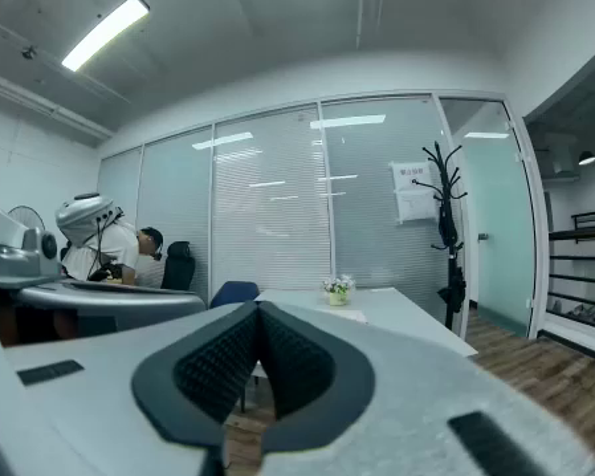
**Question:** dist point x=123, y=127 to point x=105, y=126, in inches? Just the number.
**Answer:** 28.1

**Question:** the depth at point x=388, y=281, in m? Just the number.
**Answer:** 1.518

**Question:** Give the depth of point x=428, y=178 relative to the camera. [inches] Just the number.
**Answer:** 56.8

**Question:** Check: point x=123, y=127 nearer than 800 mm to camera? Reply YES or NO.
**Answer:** NO.

